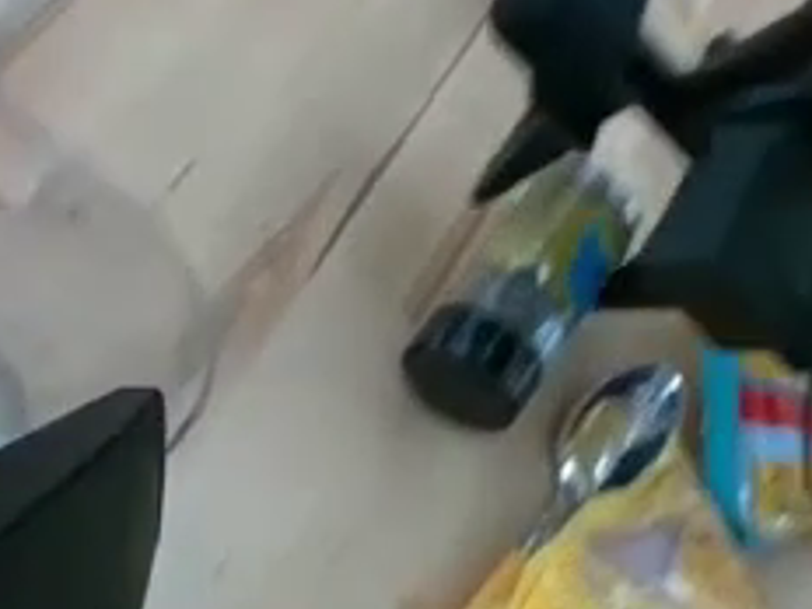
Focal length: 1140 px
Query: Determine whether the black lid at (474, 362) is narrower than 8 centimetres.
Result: Yes
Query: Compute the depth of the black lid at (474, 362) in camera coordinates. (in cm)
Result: The black lid at (474, 362) sits about 37.1 centimetres away.
